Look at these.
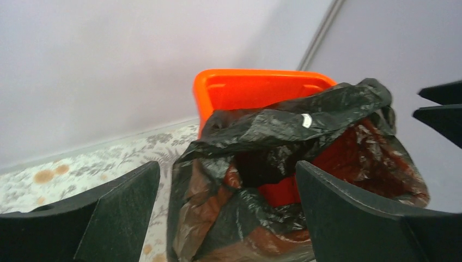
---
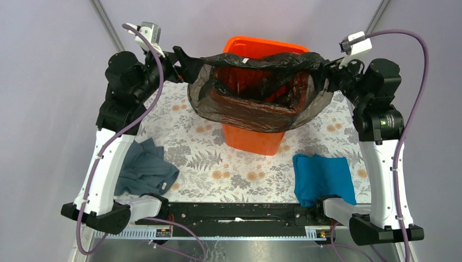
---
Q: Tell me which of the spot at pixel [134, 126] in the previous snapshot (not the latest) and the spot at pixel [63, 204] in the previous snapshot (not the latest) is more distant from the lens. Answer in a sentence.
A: That would be the spot at pixel [134, 126] in the previous snapshot (not the latest).
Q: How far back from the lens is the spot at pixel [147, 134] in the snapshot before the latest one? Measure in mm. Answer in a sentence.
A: I'd estimate 745 millimetres.
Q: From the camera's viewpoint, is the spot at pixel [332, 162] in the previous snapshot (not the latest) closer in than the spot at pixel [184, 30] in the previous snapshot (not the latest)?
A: yes
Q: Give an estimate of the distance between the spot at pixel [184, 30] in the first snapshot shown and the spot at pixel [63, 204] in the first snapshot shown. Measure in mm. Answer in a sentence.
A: I get 567 millimetres.
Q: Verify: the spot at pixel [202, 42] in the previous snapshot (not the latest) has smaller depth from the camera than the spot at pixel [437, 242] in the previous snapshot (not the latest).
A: no
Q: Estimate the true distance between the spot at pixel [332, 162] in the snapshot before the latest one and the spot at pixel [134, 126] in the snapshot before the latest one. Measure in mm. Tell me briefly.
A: Straight line: 565 millimetres.
